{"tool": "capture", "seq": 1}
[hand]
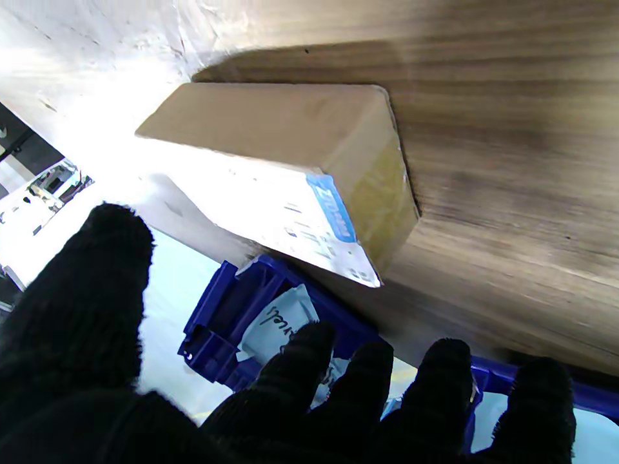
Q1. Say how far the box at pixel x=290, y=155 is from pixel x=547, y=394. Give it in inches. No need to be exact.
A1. 4 inches

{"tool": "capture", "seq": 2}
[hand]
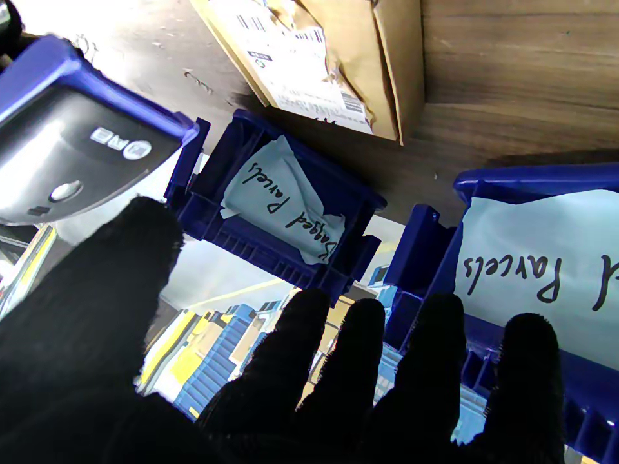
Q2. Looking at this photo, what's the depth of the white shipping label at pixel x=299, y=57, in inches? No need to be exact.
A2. 7 inches

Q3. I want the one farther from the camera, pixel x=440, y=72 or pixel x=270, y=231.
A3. pixel x=270, y=231

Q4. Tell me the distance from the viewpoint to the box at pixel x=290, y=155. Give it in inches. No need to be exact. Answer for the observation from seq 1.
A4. 5 inches

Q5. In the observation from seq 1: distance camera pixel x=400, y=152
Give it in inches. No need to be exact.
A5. 6 inches

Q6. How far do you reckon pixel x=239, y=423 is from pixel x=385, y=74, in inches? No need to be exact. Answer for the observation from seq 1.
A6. 5 inches

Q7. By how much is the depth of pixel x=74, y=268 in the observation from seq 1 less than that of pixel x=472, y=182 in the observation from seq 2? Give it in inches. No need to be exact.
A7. 7 inches

